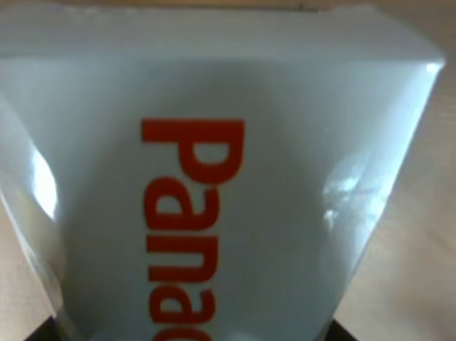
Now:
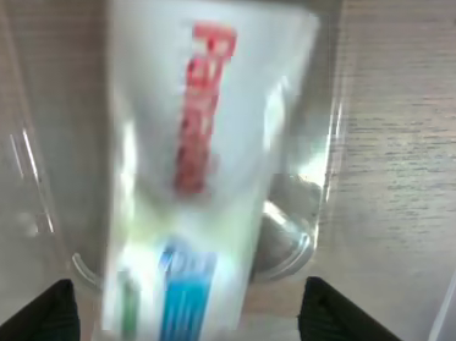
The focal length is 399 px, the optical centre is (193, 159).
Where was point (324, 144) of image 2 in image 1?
out of view
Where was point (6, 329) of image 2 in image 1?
on the gripper
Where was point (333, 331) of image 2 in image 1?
on the gripper
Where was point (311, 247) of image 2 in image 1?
out of view
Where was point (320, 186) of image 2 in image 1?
out of view
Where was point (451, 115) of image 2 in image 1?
out of view
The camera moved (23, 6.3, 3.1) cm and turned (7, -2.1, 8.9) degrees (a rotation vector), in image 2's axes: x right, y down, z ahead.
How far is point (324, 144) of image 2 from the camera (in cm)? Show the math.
Match in image 1: out of view, so can't triangulate
Depth by eye ≈ 15.5 cm
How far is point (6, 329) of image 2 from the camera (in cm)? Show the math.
Match in image 1: it moves with the camera, so can't triangulate
Depth by eye ≈ 6.9 cm
